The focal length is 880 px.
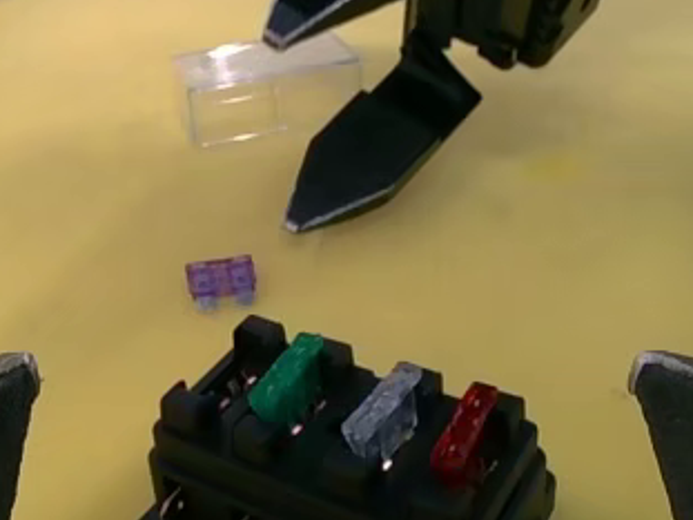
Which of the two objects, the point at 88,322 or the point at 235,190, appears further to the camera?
the point at 235,190

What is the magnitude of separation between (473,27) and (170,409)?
15.6cm

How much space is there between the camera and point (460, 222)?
0.859 ft

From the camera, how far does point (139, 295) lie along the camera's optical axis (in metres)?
0.24

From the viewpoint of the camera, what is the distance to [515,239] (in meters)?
0.25

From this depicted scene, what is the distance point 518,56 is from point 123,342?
0.14 metres

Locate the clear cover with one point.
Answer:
(266,90)

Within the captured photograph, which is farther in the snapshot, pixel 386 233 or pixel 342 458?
pixel 386 233

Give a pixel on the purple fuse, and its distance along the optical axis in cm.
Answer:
[219, 277], 23.8 cm

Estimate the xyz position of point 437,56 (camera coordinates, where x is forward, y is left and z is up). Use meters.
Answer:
(0.284, -0.027, 0.062)

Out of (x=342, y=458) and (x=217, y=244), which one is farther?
(x=217, y=244)

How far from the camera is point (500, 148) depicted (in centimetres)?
30.2

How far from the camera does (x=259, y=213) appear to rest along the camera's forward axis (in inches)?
10.77

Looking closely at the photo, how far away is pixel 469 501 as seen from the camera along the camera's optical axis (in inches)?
5.29

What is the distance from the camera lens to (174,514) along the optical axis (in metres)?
0.16

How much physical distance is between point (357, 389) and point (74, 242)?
0.14 metres

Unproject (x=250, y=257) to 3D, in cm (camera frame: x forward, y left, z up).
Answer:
(24.0, 2.6, 0.1)

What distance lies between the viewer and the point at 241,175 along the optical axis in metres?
0.30

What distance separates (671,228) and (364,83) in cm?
13.9
